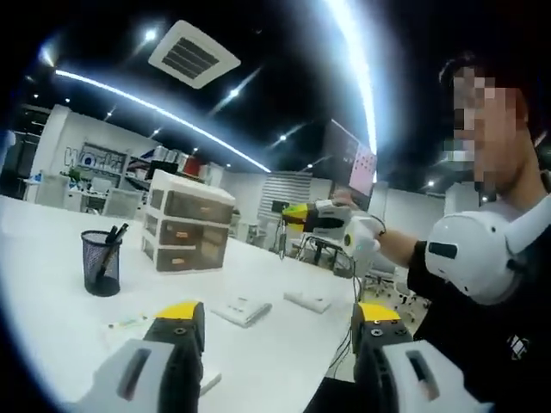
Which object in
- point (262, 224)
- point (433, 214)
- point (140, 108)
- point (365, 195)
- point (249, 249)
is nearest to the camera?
point (249, 249)

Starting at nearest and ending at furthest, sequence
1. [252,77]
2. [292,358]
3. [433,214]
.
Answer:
[292,358] → [252,77] → [433,214]

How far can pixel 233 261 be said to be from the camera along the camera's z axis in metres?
0.688

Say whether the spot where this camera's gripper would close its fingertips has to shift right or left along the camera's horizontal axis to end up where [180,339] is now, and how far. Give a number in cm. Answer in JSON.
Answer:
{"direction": "left", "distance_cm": 3.9}

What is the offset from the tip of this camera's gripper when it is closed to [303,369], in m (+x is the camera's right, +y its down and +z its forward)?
(0.036, 0.155, 0.058)

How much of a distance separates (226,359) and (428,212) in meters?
5.285

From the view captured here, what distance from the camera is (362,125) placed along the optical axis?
2580 millimetres

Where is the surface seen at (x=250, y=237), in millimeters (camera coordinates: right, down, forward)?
(-708, 487, 4582)

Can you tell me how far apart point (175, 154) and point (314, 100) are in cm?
421.8

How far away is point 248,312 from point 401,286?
8.375ft

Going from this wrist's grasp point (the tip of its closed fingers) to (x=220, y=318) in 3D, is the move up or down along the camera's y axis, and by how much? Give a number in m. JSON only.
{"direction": "down", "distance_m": 0.125}

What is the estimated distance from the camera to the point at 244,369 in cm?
16.5

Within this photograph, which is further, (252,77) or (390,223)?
(390,223)

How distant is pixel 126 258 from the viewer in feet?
1.169

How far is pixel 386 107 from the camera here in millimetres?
1919

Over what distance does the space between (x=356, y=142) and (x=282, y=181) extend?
4.678 meters

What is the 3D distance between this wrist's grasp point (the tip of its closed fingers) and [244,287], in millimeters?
358

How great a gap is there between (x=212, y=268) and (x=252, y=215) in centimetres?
537.5

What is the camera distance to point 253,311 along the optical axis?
312 mm

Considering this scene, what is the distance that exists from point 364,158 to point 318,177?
431.2 cm

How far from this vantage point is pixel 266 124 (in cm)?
327.8

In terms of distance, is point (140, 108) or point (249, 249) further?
point (140, 108)

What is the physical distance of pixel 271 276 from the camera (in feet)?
1.974

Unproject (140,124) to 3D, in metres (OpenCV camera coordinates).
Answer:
(-3.629, -2.487, 3.247)

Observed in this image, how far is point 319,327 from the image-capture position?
312mm

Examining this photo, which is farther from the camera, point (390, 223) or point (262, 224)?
point (262, 224)

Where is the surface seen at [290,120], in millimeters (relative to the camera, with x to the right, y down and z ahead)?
(218, -1827, 3002)
